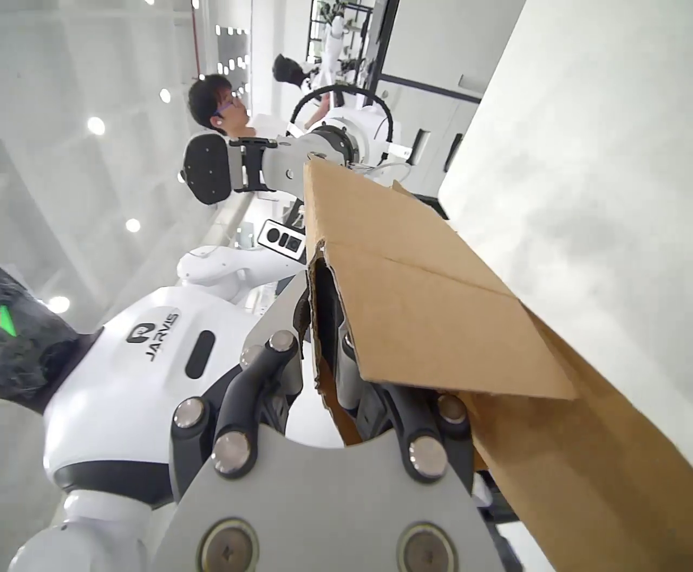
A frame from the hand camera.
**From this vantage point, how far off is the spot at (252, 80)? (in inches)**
219.1

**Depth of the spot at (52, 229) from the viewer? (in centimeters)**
303.4

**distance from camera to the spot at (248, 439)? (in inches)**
2.3

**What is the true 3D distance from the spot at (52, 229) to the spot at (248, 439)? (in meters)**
4.571

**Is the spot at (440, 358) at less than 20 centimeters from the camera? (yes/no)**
yes

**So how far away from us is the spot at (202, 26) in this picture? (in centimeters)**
466.8

